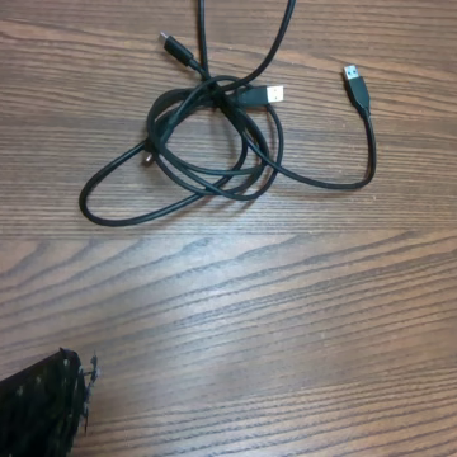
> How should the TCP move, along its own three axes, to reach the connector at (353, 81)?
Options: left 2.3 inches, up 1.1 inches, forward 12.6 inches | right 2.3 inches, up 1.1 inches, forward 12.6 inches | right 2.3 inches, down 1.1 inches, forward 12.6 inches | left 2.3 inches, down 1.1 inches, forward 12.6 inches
right 2.3 inches, up 1.1 inches, forward 12.6 inches
